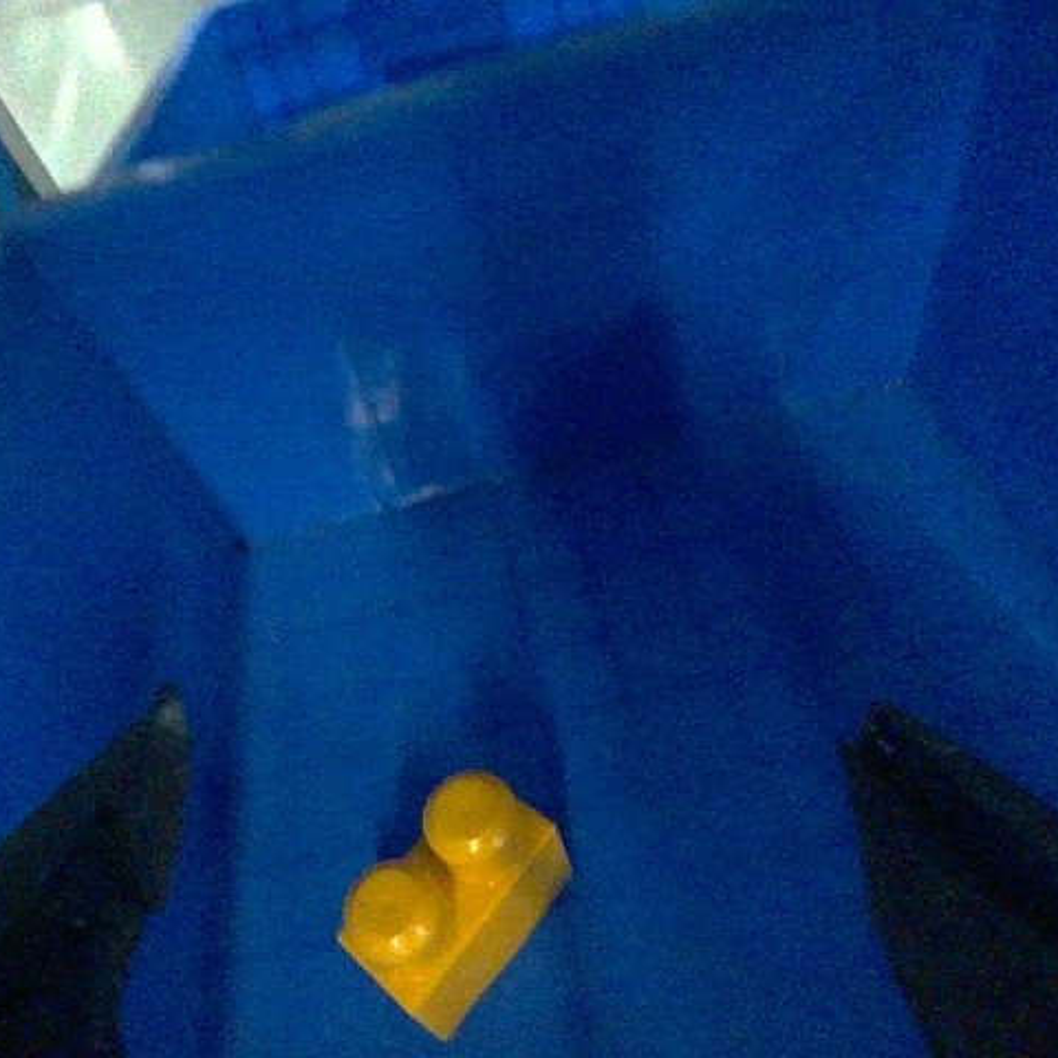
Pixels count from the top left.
width of the orange-yellow brick:
6.4 centimetres.
depth of the orange-yellow brick:
24.4 centimetres.
